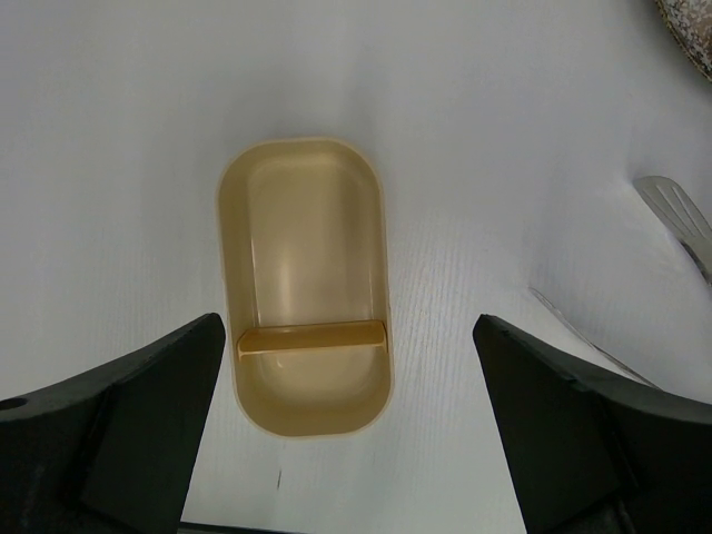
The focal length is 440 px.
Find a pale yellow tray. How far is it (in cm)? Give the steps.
Location: (300, 206)
Opposite edges: (294, 140), (320, 434)
Apparent size = sqrt((320 - 294)**2 + (434 - 140)**2) = 295 px
Real size ~ 19.6 cm
Distance from the camera = focal length * real size / apparent size = 440 * 19.6 / 295 = 29.2 cm
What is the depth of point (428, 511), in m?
0.328
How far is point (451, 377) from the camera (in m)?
0.317
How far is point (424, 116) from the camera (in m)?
0.297
